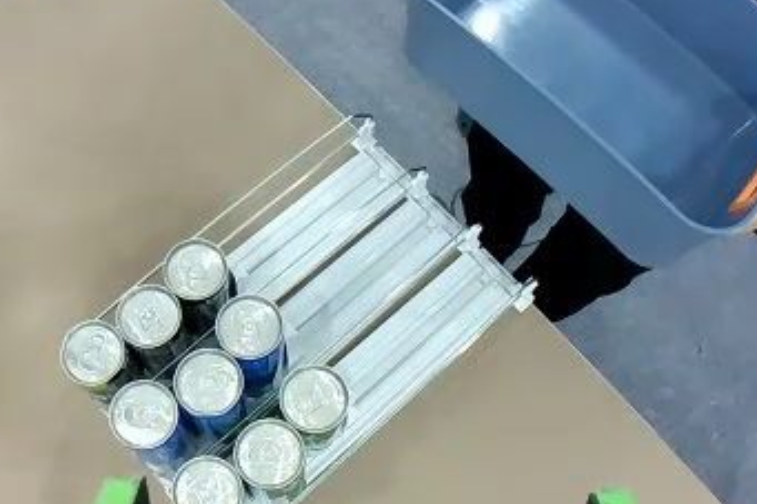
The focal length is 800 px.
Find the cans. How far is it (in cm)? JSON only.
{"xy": [200, 385], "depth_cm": 57.6}
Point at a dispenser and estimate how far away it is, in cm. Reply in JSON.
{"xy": [367, 265], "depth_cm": 76.6}
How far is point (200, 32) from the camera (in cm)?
85.1
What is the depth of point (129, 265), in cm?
75.4
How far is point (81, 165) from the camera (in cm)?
78.6
